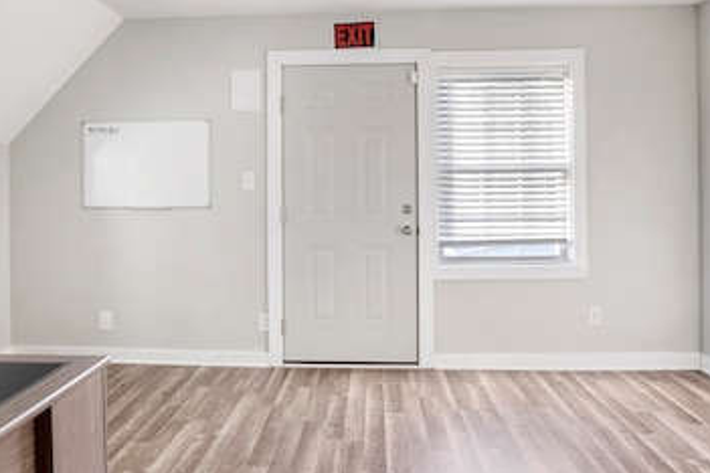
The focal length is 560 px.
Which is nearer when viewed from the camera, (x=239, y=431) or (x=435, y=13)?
(x=239, y=431)

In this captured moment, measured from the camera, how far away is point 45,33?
3.32 m

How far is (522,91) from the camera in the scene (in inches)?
150

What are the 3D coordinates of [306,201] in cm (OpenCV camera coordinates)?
(-34, -26, 386)

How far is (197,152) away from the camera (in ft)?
12.7

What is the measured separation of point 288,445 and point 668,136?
309 cm

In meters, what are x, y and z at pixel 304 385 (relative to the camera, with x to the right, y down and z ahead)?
(-0.32, 0.91, 3.62)

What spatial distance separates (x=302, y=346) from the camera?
394 centimetres

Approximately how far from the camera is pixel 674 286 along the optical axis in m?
3.85

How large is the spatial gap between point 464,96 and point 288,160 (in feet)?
4.24

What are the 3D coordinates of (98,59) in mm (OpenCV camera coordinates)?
(-1813, -1256, 3859)

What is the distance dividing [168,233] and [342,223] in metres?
1.22

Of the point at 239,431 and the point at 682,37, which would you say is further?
the point at 682,37

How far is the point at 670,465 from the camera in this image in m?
2.61

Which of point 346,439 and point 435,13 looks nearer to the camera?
point 346,439

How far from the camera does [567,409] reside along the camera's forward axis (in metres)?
3.23

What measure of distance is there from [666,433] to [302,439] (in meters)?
1.80

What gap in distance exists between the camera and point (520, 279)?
12.7 ft

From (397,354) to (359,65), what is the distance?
1982 mm

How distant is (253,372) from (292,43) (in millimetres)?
2251

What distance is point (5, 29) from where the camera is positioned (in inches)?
121
